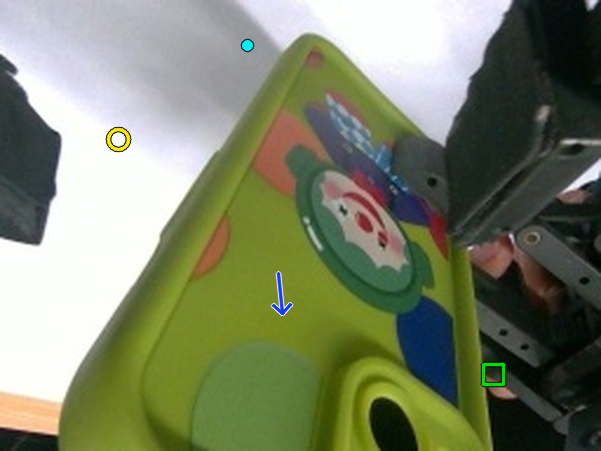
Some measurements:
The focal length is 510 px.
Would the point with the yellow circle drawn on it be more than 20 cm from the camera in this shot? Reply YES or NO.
YES
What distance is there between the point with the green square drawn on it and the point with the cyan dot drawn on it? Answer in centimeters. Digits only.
18.4
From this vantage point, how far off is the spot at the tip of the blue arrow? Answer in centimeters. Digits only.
7.1
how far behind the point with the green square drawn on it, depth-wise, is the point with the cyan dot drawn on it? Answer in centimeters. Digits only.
6.3
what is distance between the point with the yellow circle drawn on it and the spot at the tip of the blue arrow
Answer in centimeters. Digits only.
22.5
